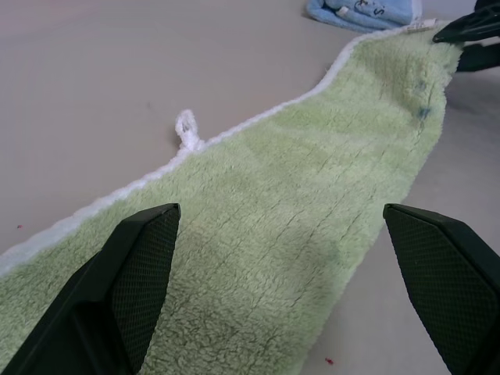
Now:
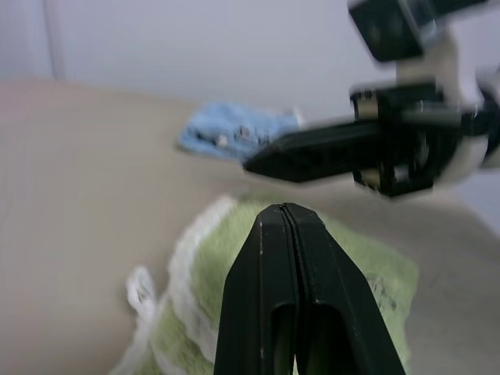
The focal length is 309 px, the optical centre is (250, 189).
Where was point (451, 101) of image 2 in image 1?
out of view
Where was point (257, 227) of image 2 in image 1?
on the gripper
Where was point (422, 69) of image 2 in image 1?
out of view
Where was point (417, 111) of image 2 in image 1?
out of view
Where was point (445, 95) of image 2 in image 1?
out of view
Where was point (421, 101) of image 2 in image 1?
out of view
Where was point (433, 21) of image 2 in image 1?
out of view
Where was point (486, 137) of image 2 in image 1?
out of view
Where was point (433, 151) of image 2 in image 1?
out of view
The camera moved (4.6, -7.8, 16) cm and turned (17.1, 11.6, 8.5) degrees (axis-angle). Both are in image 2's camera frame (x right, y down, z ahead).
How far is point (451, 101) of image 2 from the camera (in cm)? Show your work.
Same point in image 1: out of view, so can't triangulate
Depth ≈ 15.2 cm
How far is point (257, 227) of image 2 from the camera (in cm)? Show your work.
Same point in image 1: it moves with the camera, so can't triangulate
Depth ≈ 7.7 cm
